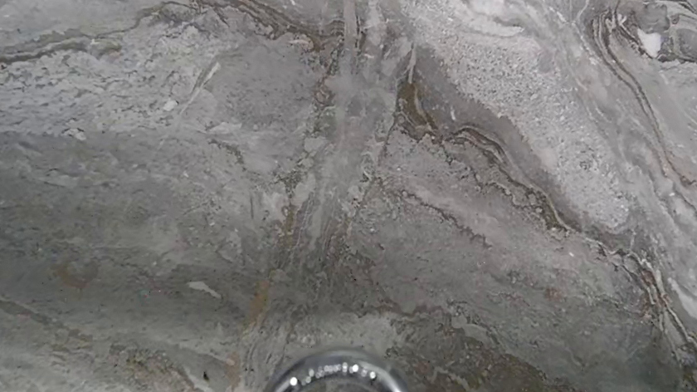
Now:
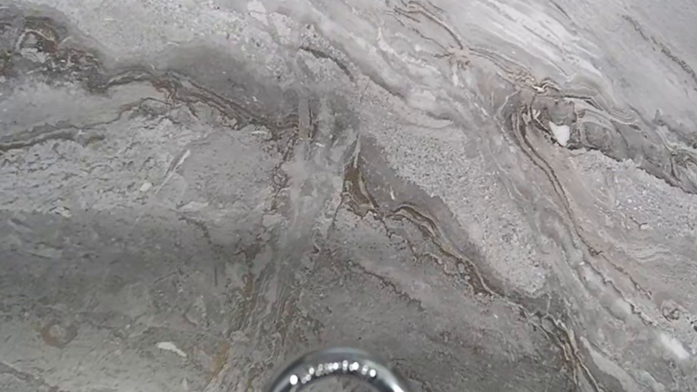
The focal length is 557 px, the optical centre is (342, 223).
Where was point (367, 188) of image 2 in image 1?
[423, 107]
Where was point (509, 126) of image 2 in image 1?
[590, 34]
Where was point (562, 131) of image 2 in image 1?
[653, 40]
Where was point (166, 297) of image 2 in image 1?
[196, 231]
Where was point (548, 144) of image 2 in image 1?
[635, 55]
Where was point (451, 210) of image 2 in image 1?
[521, 132]
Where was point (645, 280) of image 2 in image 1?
out of view
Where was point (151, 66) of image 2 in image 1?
out of view
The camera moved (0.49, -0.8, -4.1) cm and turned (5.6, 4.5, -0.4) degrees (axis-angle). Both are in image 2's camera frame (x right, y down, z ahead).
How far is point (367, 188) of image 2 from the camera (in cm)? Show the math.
In image 1: (423, 107)
Lens distortion: small, but non-square pixels can throw off triangulation
Depth ≈ 34.8 cm
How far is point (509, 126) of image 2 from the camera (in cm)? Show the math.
In image 1: (590, 34)
Lens distortion: small, but non-square pixels can throw off triangulation
Depth ≈ 41.7 cm
